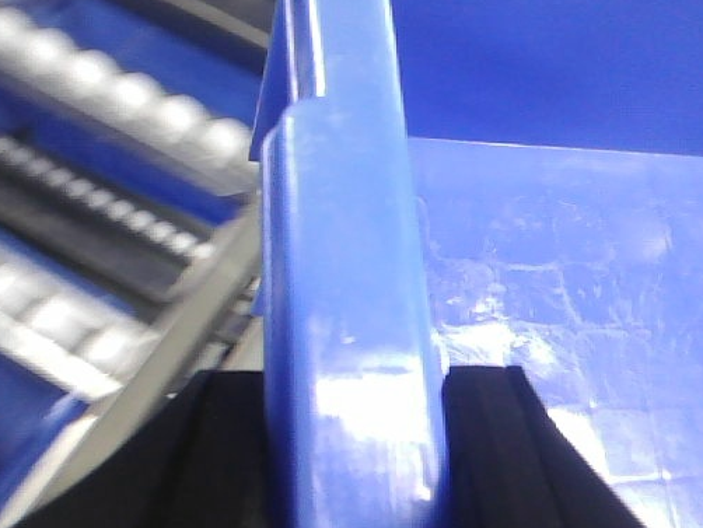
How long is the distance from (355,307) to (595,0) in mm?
210

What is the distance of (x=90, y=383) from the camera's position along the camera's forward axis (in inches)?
14.46

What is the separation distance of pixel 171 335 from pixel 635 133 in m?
0.268

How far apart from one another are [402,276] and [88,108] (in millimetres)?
408

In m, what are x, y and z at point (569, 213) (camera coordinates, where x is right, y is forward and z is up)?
(0.101, 0.324, 0.024)

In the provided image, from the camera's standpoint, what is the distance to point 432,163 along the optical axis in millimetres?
325

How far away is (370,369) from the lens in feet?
0.293

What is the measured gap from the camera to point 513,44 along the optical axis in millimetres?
270

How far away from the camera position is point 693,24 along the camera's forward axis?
10.35 inches

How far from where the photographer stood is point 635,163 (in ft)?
1.121

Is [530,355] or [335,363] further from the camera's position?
[530,355]

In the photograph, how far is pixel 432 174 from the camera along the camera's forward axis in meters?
0.322

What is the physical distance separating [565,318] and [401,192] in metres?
0.220

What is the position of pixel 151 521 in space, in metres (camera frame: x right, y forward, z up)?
(-0.020, 0.073, -0.026)

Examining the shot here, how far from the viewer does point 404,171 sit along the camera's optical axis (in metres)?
0.106

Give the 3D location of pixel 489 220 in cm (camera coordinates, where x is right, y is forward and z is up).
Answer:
(6.3, 31.6, 2.0)

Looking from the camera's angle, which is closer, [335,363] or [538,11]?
[335,363]

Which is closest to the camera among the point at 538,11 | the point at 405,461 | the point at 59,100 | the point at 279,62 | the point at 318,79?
the point at 405,461

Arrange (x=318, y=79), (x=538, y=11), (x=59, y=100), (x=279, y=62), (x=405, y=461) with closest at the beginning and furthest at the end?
(x=405, y=461), (x=318, y=79), (x=279, y=62), (x=538, y=11), (x=59, y=100)

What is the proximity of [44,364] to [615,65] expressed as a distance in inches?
12.38

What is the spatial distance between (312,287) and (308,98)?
0.113ft

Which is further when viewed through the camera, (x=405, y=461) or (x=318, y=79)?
(x=318, y=79)

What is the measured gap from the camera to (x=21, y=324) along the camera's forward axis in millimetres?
365
